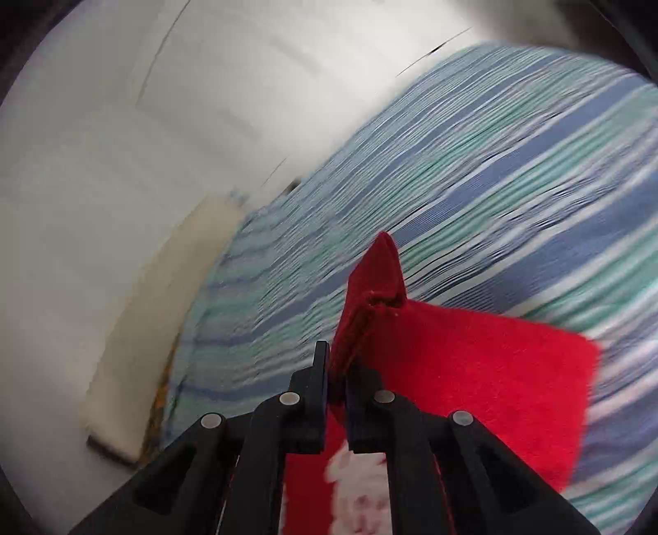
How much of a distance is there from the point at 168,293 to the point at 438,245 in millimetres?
1220

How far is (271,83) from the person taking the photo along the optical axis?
1566 mm

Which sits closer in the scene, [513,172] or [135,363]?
[513,172]

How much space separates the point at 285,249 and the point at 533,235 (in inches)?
35.11

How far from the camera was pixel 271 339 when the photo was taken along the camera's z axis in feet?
2.21

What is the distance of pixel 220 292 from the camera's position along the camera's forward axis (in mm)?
1112

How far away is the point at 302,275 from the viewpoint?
2.426 ft

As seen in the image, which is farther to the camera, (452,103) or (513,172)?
(452,103)

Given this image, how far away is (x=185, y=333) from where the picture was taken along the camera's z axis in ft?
3.19

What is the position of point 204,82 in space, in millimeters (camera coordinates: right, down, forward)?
(-1101, -1726, 1462)

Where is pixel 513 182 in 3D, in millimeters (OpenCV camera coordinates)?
(276, -154, 294)

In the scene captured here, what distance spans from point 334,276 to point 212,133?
2.21 meters

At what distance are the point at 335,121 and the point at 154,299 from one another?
6.195ft

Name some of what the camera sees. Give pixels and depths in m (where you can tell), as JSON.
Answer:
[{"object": "sweater", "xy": [472, 370]}, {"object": "cream headboard", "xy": [164, 309], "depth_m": 1.028}]

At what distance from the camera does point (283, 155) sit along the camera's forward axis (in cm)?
211.8

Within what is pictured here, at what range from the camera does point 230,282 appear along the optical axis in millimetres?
1147

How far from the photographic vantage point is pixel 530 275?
225mm

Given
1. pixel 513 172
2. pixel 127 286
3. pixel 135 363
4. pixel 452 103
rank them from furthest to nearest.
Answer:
pixel 127 286 > pixel 135 363 > pixel 452 103 > pixel 513 172
